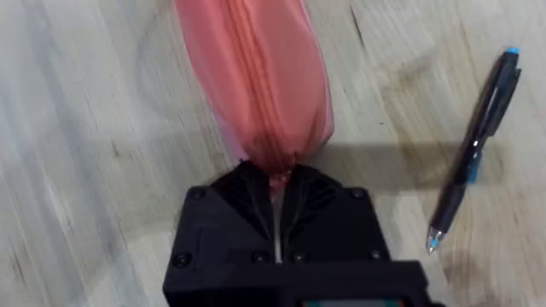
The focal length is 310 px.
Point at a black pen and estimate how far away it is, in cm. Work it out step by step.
Position in the image: (472, 162)
Opposite edges: (429, 251), (516, 48)
Size in the image = √((516 − 429)² + (251 − 48)²) = 221 px
Actual size ≈ 14.9 cm
Distance from the camera = focal length × actual size / size in the image = 310 × 14.9 / 221 = 20.9 cm
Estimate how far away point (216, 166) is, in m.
0.243
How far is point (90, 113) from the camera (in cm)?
25.6
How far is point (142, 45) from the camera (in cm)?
24.6
